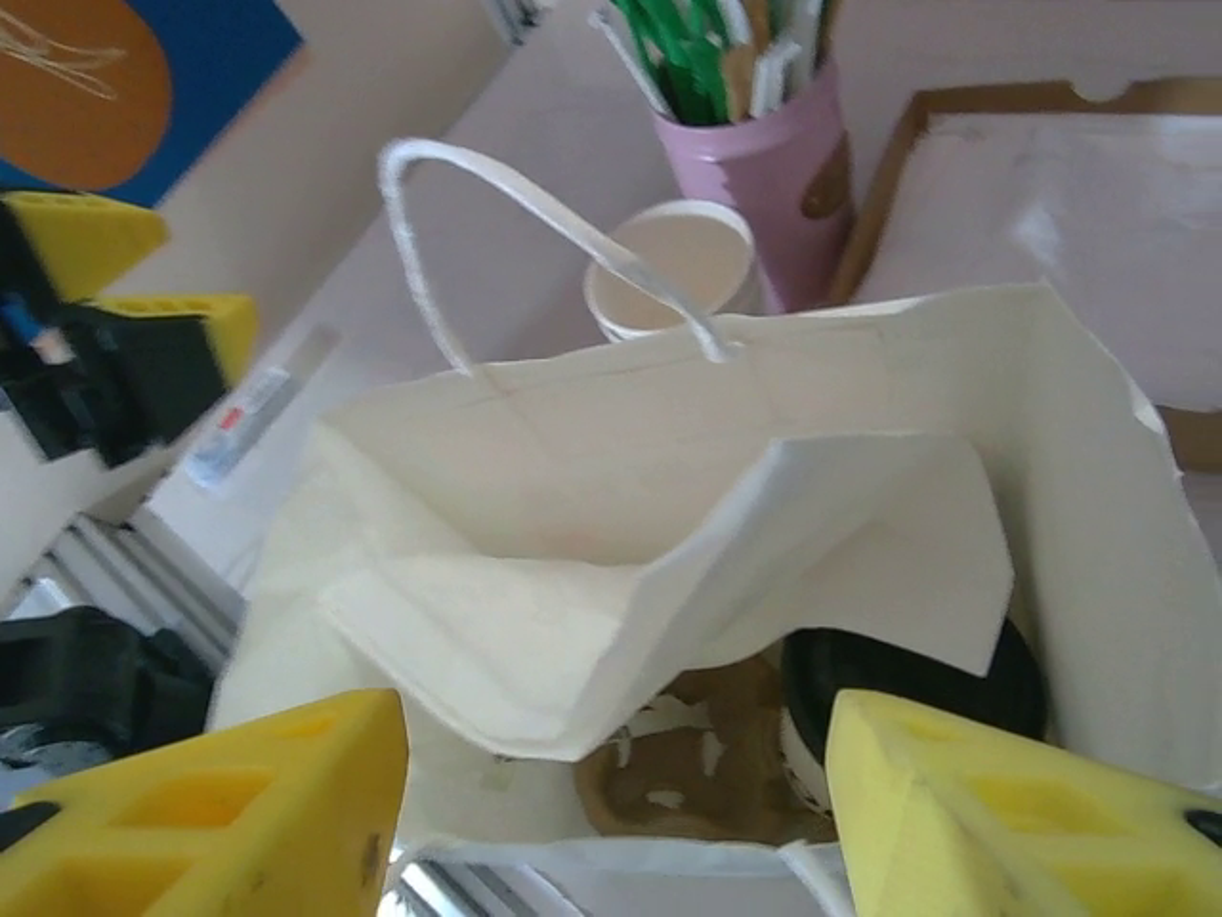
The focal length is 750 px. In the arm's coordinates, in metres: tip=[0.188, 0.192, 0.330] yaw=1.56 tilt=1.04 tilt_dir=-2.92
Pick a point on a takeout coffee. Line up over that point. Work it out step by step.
Takeout coffee: pixel (898, 673)
Going straight down, the gripper lands at: (853, 851)
Gap right in the image ≈ 0.033 m
Gap up in the image ≈ 0.045 m
Image right, in the arm's axes = (cos(yaw), sin(yaw)) = (cos(1.56), sin(1.56)) = (0.011, 1.000)
Image up, in the arm's axes = (-sin(yaw), cos(yaw)) = (-1.000, 0.011)
Move = gap right × image right + gap up × image up = 0.033 × (0.011, 1.000) + 0.045 × (-1.000, 0.011) = (-0.045, 0.033) m
New position = tip + move = (0.188, 0.192) + (-0.045, 0.033) = (0.143, 0.225) m
Distance to move = √((-0.045)² + 0.033²) = 0.056 m
Lined up before the move (within 0.02 m)? 0.056 ≥ 0.02, so no
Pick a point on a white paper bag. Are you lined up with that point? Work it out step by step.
White paper bag: pixel (575, 497)
Going straight down, the gripper lands at: (853, 851)
Gap right in the image ≈ -0.057 m
Gap up in the image ≈ 0.096 m
Image right, in the arm's axes = (cos(yaw), sin(yaw)) = (cos(1.56), sin(1.56)) = (0.011, 1.000)
Image up, in the arm's axes = (-sin(yaw), cos(yaw)) = (-1.000, 0.011)
Move = gap right × image right + gap up × image up = -0.057 × (0.011, 1.000) + 0.096 × (-1.000, 0.011) = (-0.097, -0.056) m
New position = tip + move = (0.188, 0.192) + (-0.097, -0.056) = (0.091, 0.136) m
Distance to move = √((-0.097)² + (-0.056)²) = 0.112 m
Lined up (within 0.02 m)? 0.112 ≥ 0.02, so no
